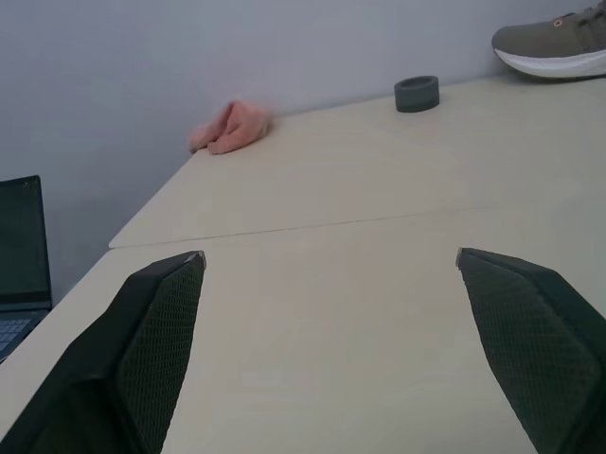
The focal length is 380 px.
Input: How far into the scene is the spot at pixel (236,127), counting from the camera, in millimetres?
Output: It's about 603 millimetres away.
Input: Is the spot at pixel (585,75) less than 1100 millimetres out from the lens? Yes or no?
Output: yes
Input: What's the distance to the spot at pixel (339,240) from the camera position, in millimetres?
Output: Its depth is about 323 millimetres.
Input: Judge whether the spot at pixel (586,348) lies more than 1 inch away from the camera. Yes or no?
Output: yes
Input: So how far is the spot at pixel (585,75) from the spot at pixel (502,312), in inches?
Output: About 21.7 inches.
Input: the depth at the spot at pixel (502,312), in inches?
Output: It's roughly 3.2 inches from the lens.
